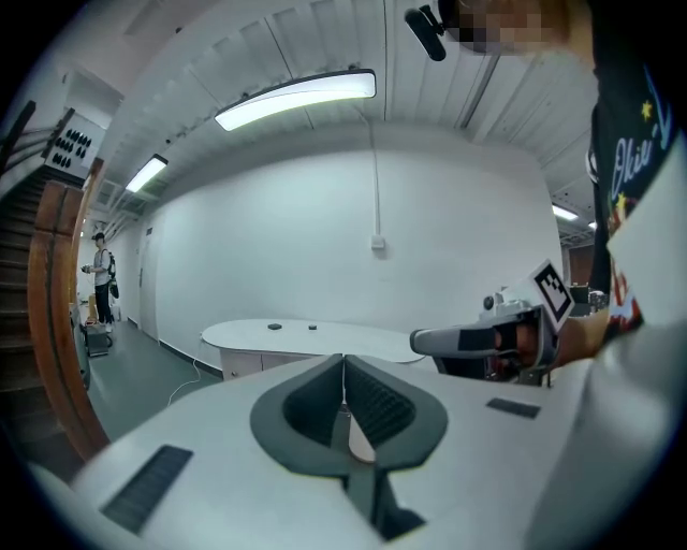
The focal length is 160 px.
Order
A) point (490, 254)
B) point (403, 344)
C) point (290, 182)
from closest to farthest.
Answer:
point (403, 344) < point (490, 254) < point (290, 182)

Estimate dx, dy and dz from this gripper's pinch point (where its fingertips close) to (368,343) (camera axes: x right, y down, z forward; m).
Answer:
(0.123, 0.296, 0.669)

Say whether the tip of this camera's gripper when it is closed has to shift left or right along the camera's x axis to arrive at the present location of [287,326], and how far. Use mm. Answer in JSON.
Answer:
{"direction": "left", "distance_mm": 376}

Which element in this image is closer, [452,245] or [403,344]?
[403,344]

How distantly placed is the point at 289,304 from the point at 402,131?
6.162 feet

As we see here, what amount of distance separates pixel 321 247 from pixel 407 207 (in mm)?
733

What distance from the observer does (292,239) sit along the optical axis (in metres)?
1.272

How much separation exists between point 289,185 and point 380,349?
1.463 metres

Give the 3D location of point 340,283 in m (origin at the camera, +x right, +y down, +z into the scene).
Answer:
(-0.014, 0.065, 1.189)

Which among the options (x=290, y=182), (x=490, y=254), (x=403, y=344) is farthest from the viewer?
(x=290, y=182)

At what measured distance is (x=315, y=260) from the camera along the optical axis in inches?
48.45

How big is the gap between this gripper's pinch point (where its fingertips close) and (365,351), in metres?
0.638

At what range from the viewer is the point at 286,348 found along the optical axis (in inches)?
25.86

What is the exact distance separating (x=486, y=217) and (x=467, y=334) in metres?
1.523

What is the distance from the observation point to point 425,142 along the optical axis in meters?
1.155

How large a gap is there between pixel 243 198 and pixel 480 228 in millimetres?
2182

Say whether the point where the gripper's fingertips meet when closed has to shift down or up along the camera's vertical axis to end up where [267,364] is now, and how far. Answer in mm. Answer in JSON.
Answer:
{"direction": "down", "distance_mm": 405}

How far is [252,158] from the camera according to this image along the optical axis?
143.0 centimetres

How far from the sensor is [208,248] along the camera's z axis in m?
1.444

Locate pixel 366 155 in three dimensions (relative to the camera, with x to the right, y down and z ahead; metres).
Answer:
(0.208, -1.044, 1.225)

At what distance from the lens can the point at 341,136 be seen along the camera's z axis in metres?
1.275

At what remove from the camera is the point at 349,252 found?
119.3 centimetres

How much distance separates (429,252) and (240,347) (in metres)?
1.289

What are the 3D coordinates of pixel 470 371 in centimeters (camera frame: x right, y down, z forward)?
(14.2, 10.8, 13.7)

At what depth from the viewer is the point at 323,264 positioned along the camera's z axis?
121.8 cm

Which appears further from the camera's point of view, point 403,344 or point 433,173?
point 433,173

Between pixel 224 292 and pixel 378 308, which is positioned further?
pixel 224 292
